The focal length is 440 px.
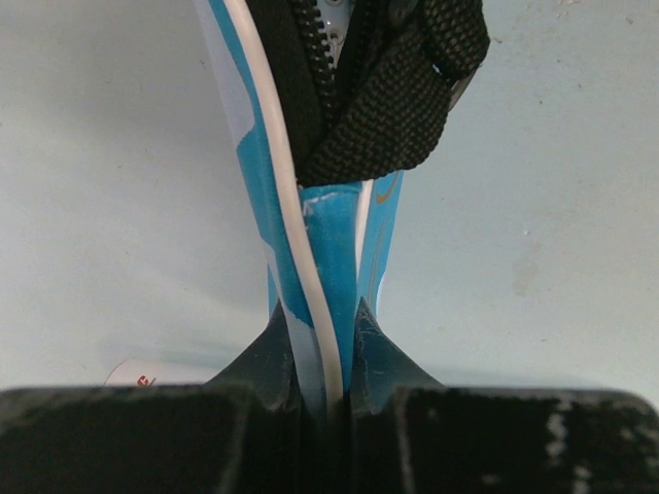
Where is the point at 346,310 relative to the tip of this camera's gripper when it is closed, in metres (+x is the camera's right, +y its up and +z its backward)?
(0.003, 0.006, 0.066)

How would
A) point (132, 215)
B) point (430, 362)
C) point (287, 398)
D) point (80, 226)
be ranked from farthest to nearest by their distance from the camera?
point (80, 226), point (132, 215), point (430, 362), point (287, 398)

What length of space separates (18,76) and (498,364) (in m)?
0.473

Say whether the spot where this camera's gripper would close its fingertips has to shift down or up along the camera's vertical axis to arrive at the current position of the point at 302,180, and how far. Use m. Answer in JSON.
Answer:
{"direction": "up", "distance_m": 0.029}

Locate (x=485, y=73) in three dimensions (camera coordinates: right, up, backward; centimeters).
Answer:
(8.9, 9.9, -25.0)

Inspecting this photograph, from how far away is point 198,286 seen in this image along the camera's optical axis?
0.369 metres

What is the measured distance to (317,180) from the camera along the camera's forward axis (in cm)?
7.4

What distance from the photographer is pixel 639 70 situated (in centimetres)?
22.2

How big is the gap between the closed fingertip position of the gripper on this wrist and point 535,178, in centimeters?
16.6

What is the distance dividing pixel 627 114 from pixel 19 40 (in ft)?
1.569

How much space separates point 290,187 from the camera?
74mm

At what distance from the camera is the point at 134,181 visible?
374mm

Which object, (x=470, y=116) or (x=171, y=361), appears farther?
(x=171, y=361)

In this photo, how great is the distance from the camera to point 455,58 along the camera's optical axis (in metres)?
0.075

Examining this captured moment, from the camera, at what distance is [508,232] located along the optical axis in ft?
0.864

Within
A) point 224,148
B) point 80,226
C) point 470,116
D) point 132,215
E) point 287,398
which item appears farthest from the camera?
point 80,226

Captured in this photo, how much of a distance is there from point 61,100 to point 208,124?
0.524 feet

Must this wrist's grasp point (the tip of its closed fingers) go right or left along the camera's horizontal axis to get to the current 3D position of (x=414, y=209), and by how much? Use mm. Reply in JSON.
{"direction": "right", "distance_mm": 54}

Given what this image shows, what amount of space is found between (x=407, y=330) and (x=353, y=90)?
0.812 ft

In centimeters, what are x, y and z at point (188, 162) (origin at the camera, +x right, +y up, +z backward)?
(-10.9, 6.6, -34.6)

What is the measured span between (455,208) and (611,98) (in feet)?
0.325

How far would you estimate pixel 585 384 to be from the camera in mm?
264

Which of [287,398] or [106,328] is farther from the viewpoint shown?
[106,328]

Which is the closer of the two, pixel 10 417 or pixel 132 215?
pixel 10 417

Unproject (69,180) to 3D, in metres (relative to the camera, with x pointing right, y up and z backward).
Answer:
(-0.238, 0.061, -0.406)

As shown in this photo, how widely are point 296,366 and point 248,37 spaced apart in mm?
58

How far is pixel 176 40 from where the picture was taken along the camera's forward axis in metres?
0.327
